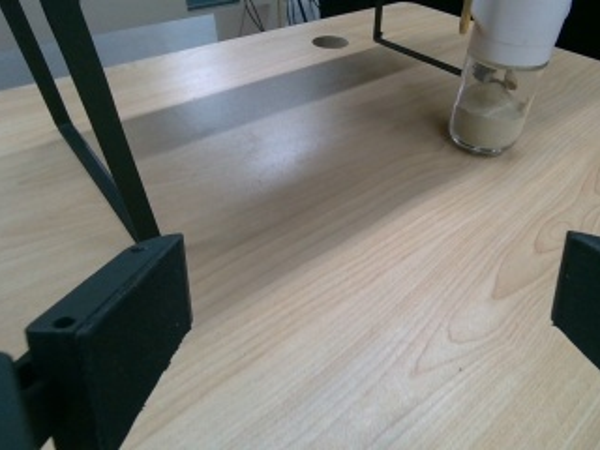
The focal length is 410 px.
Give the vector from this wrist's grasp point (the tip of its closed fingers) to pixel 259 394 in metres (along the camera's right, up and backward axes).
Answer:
(-0.042, -0.096, -0.135)

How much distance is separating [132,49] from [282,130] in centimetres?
148.8

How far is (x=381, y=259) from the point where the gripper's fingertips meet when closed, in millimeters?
225

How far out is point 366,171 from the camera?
0.420 m

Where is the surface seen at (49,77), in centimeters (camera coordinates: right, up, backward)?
(-25.7, 15.2, -43.1)

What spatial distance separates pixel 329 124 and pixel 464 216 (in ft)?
0.667

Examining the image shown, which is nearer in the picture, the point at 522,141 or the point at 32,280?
the point at 32,280

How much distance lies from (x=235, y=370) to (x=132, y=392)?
7.68 inches

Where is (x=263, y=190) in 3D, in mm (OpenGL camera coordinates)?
(-35, 33, -394)

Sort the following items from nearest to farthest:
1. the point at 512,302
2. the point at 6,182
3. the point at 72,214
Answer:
the point at 512,302, the point at 72,214, the point at 6,182

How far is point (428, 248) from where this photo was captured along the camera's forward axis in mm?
340

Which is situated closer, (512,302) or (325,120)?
(512,302)

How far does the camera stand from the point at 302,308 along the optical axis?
0.294m

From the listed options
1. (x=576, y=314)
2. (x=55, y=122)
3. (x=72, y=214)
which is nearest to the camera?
(x=576, y=314)

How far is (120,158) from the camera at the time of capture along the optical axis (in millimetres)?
268

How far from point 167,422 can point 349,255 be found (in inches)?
6.90

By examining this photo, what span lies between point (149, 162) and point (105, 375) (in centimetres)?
39.1

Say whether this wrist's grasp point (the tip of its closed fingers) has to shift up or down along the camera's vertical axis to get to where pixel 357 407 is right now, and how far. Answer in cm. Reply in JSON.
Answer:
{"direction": "down", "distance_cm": 10.3}

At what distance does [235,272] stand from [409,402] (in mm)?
156

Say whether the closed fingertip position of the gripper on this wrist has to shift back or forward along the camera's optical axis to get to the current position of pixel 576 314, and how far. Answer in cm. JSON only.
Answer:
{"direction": "back", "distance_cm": 2.3}

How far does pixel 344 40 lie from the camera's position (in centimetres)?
71.1

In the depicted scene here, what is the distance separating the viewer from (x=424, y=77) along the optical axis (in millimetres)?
602

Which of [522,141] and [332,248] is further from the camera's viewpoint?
[522,141]

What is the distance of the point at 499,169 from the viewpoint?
0.428 m

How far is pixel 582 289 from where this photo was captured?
3.42 inches

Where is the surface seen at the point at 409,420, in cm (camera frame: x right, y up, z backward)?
(6.5, -11.6, -23.5)

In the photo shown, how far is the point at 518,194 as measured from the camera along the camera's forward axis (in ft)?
1.303
